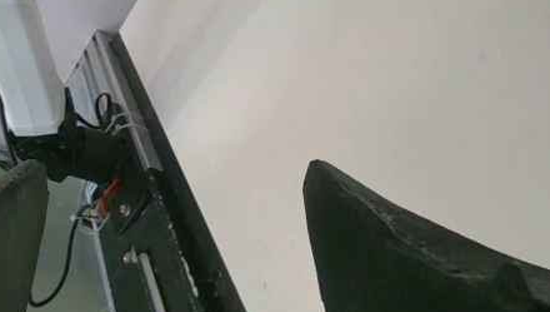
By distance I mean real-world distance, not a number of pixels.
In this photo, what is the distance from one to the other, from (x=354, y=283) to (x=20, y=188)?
0.074 meters

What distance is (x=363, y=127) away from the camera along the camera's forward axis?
1.365 feet

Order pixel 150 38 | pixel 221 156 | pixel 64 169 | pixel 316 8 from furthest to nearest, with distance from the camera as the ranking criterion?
pixel 150 38 → pixel 64 169 → pixel 221 156 → pixel 316 8

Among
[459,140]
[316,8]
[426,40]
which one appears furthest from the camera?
[316,8]

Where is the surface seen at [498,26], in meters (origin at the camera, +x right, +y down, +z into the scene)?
(0.139, -0.083, 0.363)

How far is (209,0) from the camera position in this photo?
63.1 centimetres

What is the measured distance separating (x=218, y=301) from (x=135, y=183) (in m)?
0.190

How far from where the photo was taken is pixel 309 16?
0.493 meters

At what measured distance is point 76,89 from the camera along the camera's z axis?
0.849 metres

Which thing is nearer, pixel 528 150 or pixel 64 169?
pixel 528 150

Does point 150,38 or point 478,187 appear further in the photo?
point 150,38

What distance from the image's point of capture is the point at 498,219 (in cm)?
33.1

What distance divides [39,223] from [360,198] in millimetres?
80

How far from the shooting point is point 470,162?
1.155ft

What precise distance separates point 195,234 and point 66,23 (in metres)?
0.495

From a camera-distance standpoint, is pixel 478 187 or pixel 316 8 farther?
pixel 316 8

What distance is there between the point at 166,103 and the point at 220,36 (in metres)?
0.107

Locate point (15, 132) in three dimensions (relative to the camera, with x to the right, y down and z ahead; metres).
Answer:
(-0.269, -0.023, 0.526)

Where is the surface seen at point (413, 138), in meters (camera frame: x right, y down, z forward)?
(0.091, -0.013, 0.384)

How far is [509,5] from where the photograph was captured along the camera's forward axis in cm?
36.1

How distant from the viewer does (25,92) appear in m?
0.492

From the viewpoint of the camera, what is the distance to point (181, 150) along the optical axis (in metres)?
0.586

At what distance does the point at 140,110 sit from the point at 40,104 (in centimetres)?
18.0
